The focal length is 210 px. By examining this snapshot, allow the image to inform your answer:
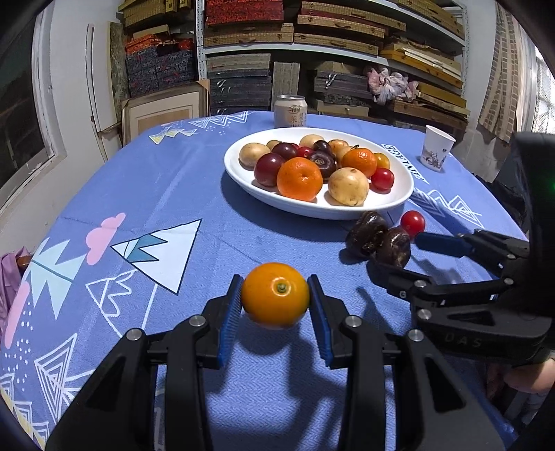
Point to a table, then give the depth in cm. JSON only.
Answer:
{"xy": [173, 194], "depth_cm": 25.7}

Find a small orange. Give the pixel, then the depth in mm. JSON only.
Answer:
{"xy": [274, 295], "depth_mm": 95}

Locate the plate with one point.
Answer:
(242, 173)

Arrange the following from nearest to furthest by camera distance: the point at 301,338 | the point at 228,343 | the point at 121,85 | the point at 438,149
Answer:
1. the point at 228,343
2. the point at 301,338
3. the point at 438,149
4. the point at 121,85

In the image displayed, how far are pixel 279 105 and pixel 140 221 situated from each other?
0.311 metres

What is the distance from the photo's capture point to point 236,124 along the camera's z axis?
47.5cm

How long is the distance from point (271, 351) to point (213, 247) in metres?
0.108

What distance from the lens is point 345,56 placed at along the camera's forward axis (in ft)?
3.007

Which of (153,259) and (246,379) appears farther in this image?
(153,259)

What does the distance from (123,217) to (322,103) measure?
129.5cm

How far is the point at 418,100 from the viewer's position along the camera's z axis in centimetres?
95.9

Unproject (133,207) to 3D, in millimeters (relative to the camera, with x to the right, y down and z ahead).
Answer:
(-186, -27, 237)

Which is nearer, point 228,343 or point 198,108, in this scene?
point 228,343

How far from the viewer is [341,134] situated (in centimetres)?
35.0

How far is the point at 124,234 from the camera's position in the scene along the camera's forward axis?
0.202m

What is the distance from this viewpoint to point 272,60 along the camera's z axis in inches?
40.30

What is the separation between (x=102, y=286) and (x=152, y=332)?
80 millimetres

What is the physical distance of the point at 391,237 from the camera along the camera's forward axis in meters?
0.154

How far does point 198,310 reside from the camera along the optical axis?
0.481ft

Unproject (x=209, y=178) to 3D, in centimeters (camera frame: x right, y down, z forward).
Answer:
(-9.1, -7.1, 28.6)
